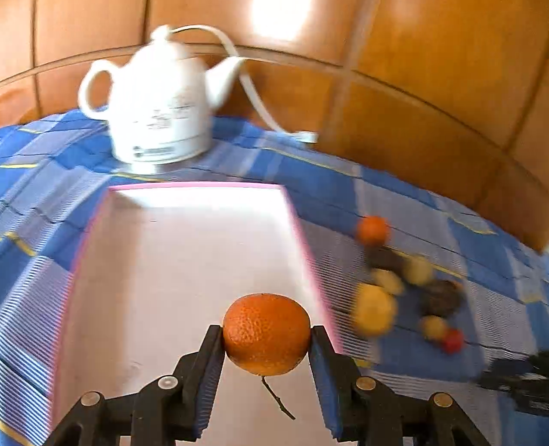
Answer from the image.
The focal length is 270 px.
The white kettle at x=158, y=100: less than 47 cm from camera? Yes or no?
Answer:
yes
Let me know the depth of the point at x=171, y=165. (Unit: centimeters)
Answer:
about 34.0 cm
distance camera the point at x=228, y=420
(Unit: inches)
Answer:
about 5.2 in
